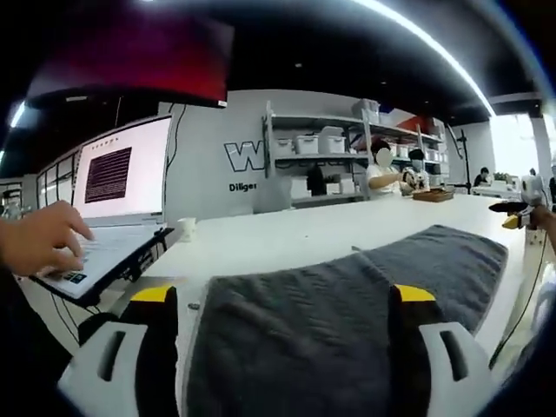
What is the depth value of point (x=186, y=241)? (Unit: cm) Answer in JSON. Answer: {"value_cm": 63.0}
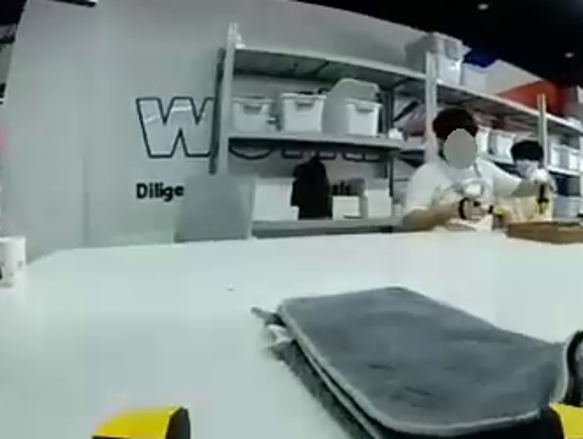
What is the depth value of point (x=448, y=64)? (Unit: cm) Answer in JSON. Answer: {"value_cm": 267.4}
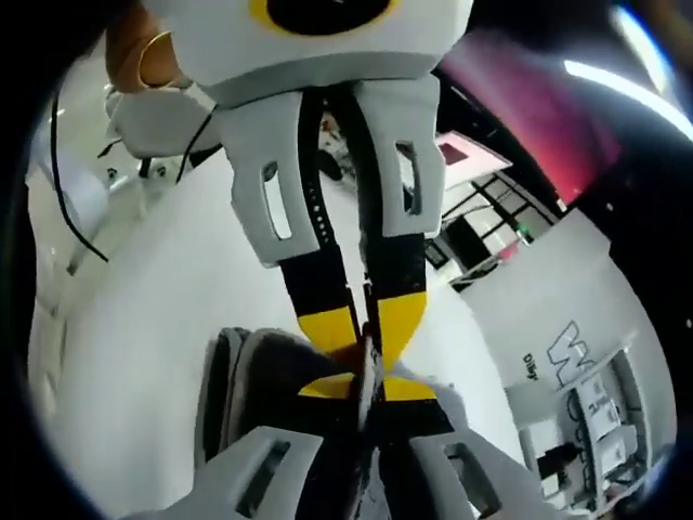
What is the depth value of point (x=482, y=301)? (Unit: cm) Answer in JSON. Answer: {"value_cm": 263.6}
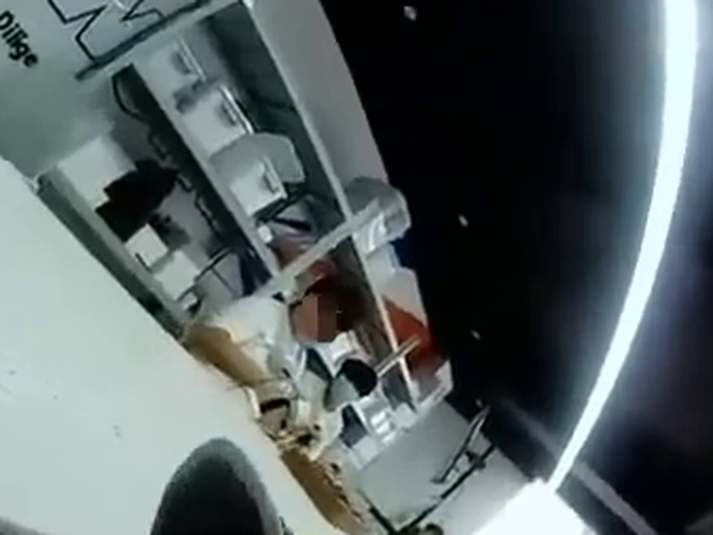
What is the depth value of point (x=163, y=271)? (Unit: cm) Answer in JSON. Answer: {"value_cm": 234.1}
